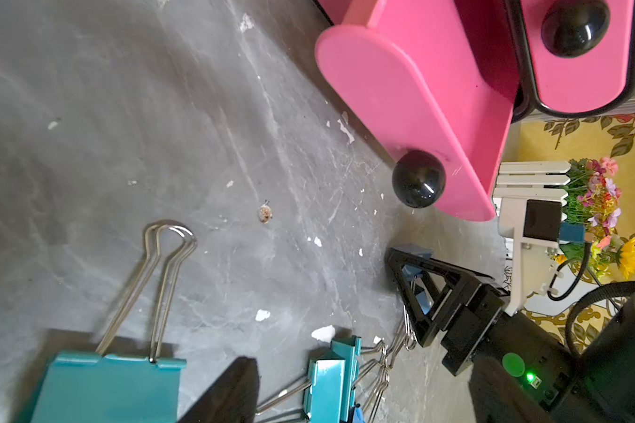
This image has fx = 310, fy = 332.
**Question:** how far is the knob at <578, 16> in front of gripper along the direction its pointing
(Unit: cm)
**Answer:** The knob at <578, 16>: 11.6 cm.

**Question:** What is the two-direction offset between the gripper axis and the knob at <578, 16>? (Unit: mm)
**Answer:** Move 110 mm right and 93 mm up.

